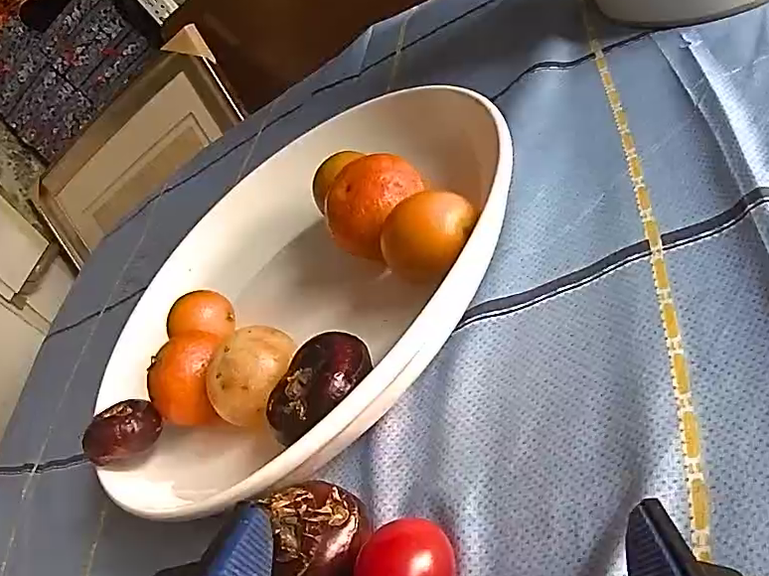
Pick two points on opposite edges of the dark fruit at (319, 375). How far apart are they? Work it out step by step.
Physical span ≈ 4.5 cm
Edge pixels: (269, 422), (358, 339)
Span in the image = √((358 − 269)² + (422 − 339)²) = 122 px
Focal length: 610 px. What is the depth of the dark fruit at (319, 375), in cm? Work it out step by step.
Distance from the camera = focal length × physical span / span in the image = 610 × 4.5 / 122 = 22.5 cm
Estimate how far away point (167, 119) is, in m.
1.121
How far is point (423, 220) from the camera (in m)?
0.219
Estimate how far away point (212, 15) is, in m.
1.016
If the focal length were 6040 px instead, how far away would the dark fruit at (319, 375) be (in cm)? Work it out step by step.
Distance from the camera = focal length × physical span / span in the image = 6040 × 4.5 / 122 = 222.8 cm
